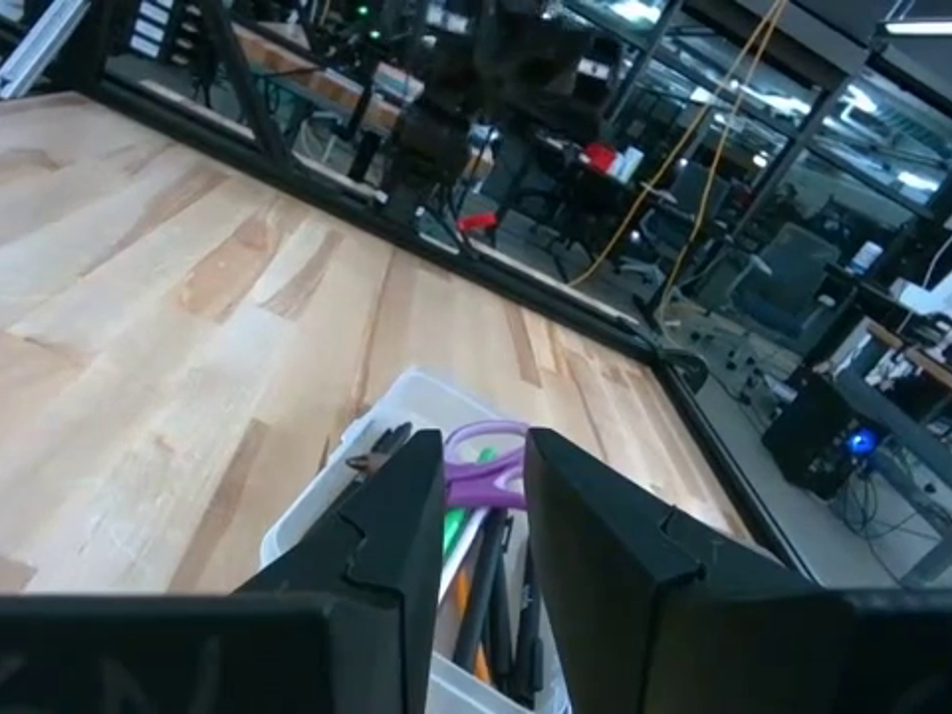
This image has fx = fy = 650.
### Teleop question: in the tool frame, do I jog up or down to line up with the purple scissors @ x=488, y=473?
Down.

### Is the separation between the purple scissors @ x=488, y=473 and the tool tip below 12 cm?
No.

